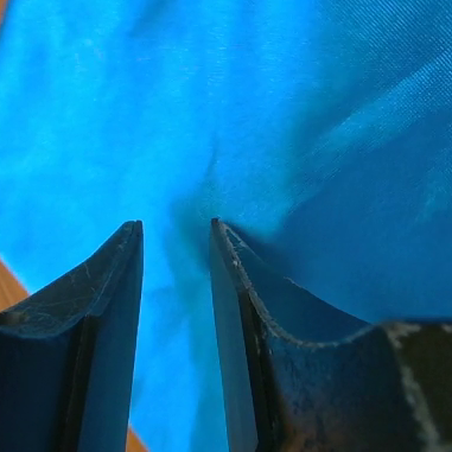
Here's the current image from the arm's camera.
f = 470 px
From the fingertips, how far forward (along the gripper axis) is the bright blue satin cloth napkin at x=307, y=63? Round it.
2 cm forward.
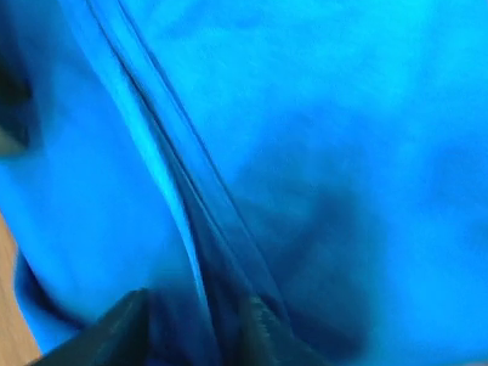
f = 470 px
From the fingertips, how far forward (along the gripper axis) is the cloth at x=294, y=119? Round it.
3 cm forward.
